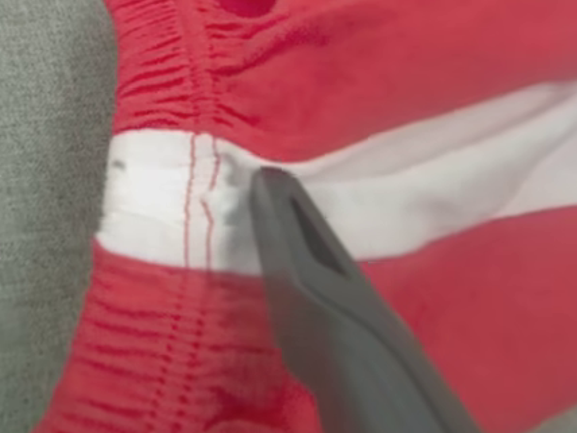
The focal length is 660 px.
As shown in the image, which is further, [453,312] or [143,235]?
[453,312]

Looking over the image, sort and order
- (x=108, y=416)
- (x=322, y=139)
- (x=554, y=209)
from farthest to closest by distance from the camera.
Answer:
(x=554, y=209)
(x=322, y=139)
(x=108, y=416)

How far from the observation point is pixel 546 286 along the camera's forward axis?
14.5 cm

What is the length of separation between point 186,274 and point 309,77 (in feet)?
0.15

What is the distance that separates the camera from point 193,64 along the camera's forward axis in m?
0.12

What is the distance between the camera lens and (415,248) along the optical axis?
0.13m

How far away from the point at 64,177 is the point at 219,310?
0.197 ft

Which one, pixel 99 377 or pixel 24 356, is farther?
pixel 24 356

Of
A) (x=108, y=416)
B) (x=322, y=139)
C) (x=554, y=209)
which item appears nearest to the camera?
(x=108, y=416)

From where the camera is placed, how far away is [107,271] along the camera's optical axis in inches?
4.06

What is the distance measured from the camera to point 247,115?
0.12 metres

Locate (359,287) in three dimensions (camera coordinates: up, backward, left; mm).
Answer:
(-9, -87, -8)

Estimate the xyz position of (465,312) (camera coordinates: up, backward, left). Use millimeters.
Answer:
(-17, -133, -31)

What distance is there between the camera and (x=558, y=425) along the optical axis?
0.20 meters

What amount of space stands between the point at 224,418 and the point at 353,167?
0.169 feet

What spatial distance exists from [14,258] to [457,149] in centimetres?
9.3

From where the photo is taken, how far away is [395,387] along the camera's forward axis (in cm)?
7.5

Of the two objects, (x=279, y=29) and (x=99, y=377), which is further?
(x=279, y=29)

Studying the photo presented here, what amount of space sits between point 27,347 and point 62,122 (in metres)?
0.05

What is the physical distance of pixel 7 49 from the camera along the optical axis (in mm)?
149

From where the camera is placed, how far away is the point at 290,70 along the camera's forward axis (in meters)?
0.12

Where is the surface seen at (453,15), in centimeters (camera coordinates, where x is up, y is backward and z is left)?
(3.9, -13.6, -3.1)
